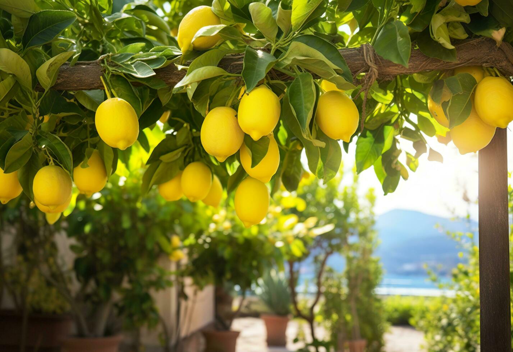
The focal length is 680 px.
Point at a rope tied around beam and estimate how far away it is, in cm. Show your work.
Pixel: (367, 77)
Opposite edges: (361, 130), (370, 45)
Apparent span = √((370 − 361)² + (130 − 45)²) = 85 px
Actual span ≈ 13.5 cm
Distance from the camera = focal length × actual span / apparent span = 680 × 13.5 / 85 = 108.0 cm
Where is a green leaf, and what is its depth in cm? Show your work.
Pixel: (202, 75)
Opposite edges: (174, 86), (237, 74)
Apparent span = √((237 − 174)² + (86 − 74)²) = 64 px
Actual span ≈ 9.8 cm
Distance from the camera = focal length × actual span / apparent span = 680 × 9.8 / 64 = 104.1 cm
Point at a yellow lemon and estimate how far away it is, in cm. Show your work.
Pixel: (221, 133)
Opposite edges: (220, 106), (221, 162)
Apparent span = √((221 − 220)² + (162 − 106)²) = 56 px
Actual span ≈ 8.7 cm
Distance from the camera = focal length × actual span / apparent span = 680 × 8.7 / 56 = 105.6 cm
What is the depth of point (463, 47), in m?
1.080
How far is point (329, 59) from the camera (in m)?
1.040
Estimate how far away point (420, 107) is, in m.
1.183
